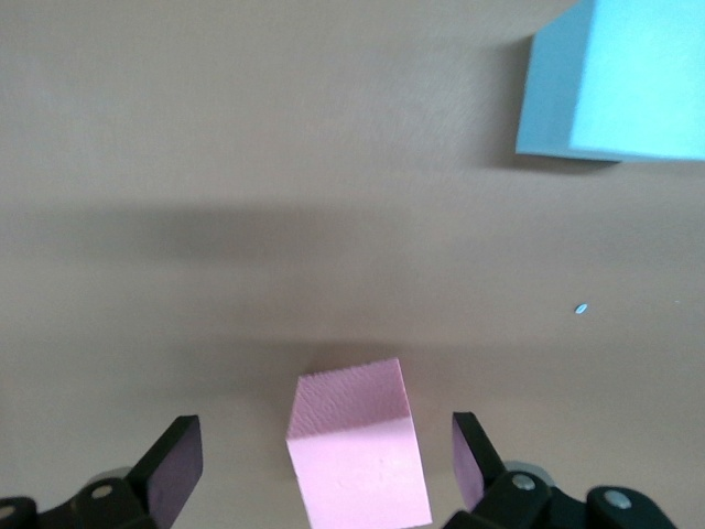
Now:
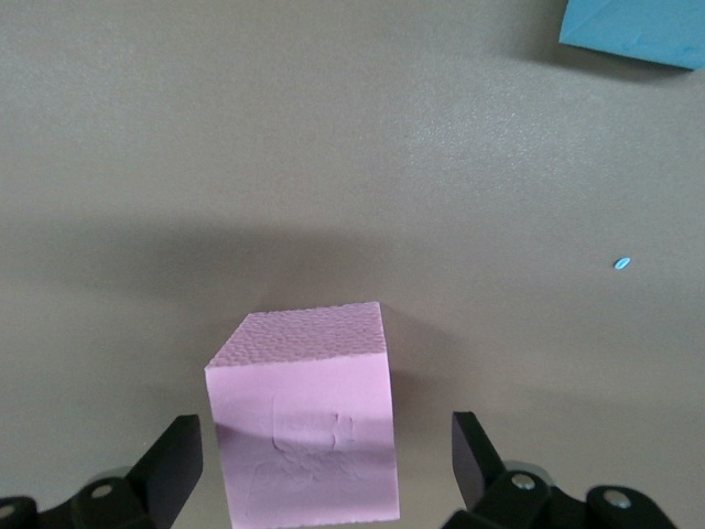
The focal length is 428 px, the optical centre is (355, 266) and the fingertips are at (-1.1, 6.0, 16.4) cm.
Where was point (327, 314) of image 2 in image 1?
[361, 375]
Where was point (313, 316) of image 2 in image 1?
[351, 378]
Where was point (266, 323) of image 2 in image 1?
[316, 388]
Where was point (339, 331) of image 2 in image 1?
[374, 394]
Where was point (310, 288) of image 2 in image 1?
[343, 351]
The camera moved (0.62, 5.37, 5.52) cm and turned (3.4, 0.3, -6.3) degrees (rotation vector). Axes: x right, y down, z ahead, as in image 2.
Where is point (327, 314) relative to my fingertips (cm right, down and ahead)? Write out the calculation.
In image 1: (361, 375)
Lens distortion: small
Without the rotation = (361, 375) rotated by (-3.4, -0.3, 6.3) degrees = (345, 402)
Parallax in y = 402 - 314 = 88 px
Pixels from centre = 402 - 266 = 136 px
Depth = (focal length × move down - pixels from centre × move ahead) / parallax = (428 × 5.37 - 136 × 5.52) / 88 = (2298.36 - 750.72) / 88 = 1547.64 / 88 = 17.6 cm
Right of the camera = (x - centre x) × depth / focal length = (327 - 355) × 17.6 / 428 = -1.2 cm
Down from the camera = (y - centre y) × depth / focal length = (314 - 266) × 17.6 / 428 = 2.0 cm
Offset = (right, down, depth) - fingertips = (-1.2, 2.0, 17.6) - (-1.1, 6.0, 16.4) = (-0.1, -4.0, 1.2) cm
If I closed now, would that point be between the fingertips? no
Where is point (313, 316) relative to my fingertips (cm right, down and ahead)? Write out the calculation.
In image 1: (351, 378)
Lens distortion: small
Without the rotation = (351, 378) rotated by (-3.4, -0.3, 6.3) degrees = (335, 404)
Parallax in y = 404 - 316 = 88 px
Pixels from centre = 404 - 266 = 138 px
Depth = (focal length × move down - pixels from centre × move ahead) / parallax = (428 × 5.37 - 138 × 5.52) / 88 = (2298.36 - 761.76) / 88 = 1536.6 / 88 = 17.5 cm
Right of the camera = (x - centre x) × depth / focal length = (313 - 355) × 17.5 / 428 = -1.7 cm
Down from the camera = (y - centre y) × depth / focal length = (316 - 266) × 17.5 / 428 = 2.0 cm
Offset = (right, down, depth) - fingertips = (-1.7, 2.0, 17.5) - (-1.1, 6.0, 16.4) = (-0.6, -4.0, 1.1) cm
If I closed now, would that point be between the fingertips? no
